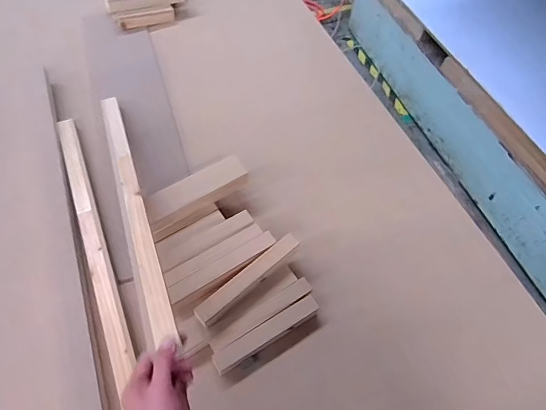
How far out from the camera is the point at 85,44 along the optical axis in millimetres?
1103

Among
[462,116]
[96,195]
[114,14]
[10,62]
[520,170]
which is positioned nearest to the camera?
[96,195]

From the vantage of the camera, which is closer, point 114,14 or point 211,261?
point 211,261

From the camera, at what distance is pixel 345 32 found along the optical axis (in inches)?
94.44

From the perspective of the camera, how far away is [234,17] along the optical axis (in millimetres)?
1246

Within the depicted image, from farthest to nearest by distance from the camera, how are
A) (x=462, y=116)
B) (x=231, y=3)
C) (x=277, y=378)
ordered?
(x=462, y=116) → (x=231, y=3) → (x=277, y=378)

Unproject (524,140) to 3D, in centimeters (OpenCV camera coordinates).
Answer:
(95.1, -24.2, 145.4)

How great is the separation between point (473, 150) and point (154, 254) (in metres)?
1.54

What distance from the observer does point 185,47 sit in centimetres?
117.6

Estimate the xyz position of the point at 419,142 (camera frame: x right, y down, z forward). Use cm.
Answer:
(75.8, -32.5, 199.5)

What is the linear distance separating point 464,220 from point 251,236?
1.590 feet

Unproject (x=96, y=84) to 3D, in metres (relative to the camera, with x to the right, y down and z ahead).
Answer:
(-0.474, -0.324, 1.034)

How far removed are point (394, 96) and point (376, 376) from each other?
5.687ft

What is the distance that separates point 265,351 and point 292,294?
0.11 metres

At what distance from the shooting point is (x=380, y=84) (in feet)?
7.10

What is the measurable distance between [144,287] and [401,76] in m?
1.92

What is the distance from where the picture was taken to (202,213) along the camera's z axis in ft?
2.60

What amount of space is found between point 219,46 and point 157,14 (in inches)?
8.49

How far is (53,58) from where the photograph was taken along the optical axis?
1.06 metres

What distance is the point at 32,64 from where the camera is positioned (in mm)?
1038

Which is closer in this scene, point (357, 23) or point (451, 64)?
point (451, 64)

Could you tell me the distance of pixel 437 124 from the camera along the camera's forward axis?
6.093 feet

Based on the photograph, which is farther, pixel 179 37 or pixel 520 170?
pixel 520 170
